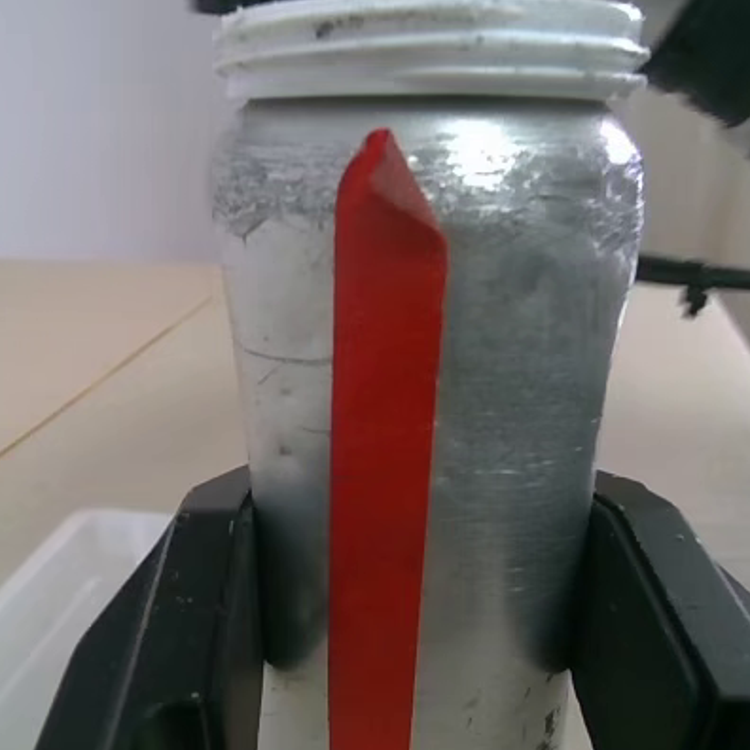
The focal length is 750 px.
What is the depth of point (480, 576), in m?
0.075
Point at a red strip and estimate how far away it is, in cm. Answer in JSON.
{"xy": [391, 247], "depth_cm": 6.2}
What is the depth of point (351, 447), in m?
0.067
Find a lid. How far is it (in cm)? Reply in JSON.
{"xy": [394, 42], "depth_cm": 6.1}
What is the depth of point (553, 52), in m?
0.062
